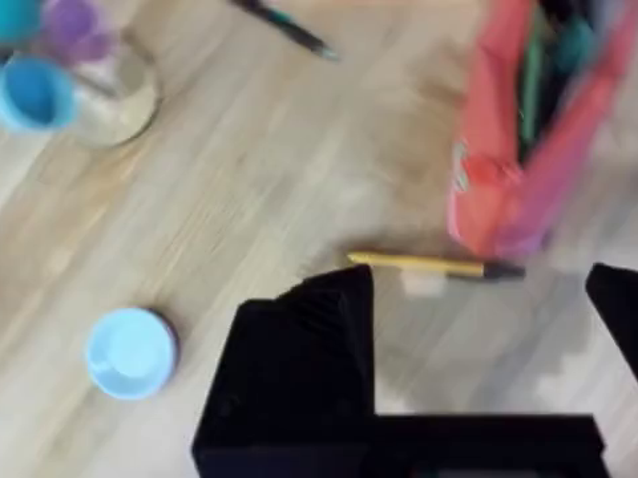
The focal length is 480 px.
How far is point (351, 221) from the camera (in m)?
0.424
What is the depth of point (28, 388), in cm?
44.5
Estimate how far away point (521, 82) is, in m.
0.379
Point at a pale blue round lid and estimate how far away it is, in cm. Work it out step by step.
Position in the image: (130, 351)
Endpoints: (131, 308), (131, 398)
Span in pixels = 398 − 308 = 90 px
Physical span ≈ 7.8 cm
Depth = focal length × physical span / span in pixels = 480 × 7.8 / 90 = 41.6 cm
